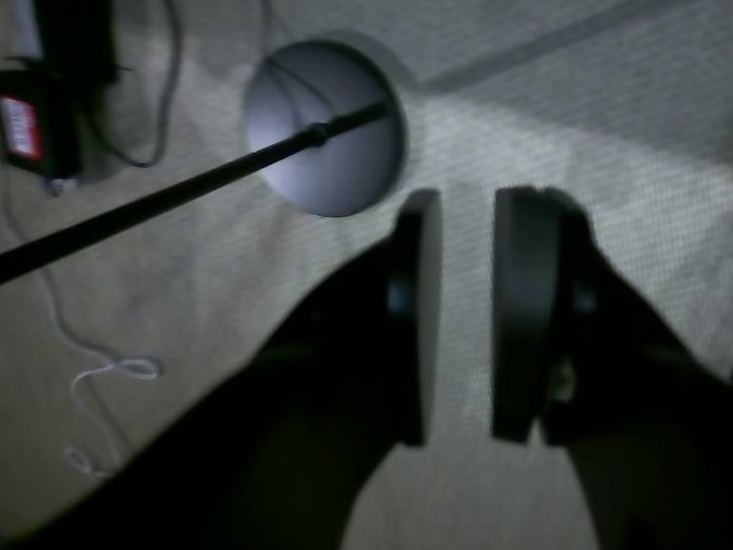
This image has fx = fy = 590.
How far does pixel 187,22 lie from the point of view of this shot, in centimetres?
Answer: roughly 79.3 cm
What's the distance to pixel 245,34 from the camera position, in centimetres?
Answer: roughly 75.6 cm
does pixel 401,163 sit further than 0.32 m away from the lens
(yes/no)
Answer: yes
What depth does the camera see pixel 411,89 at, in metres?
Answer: roughly 0.673 m
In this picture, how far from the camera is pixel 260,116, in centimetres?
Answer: roughly 77.4 cm
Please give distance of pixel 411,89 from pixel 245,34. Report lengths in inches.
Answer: roughly 8.8 in
